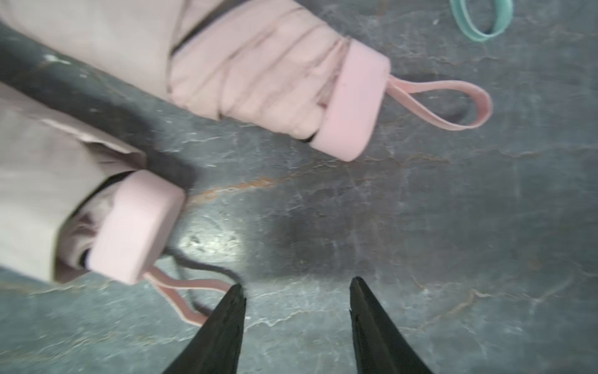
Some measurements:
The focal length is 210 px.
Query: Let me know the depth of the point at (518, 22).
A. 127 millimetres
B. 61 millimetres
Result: A.
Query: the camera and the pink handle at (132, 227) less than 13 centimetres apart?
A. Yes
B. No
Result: A.
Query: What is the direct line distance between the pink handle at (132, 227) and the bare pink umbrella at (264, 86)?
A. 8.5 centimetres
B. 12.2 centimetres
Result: A.
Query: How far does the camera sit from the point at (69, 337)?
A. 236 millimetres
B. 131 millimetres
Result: B.
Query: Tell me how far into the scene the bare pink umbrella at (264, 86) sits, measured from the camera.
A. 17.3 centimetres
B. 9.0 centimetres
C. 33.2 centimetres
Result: B.
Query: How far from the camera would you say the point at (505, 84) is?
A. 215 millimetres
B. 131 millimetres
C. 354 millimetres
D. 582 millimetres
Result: B.
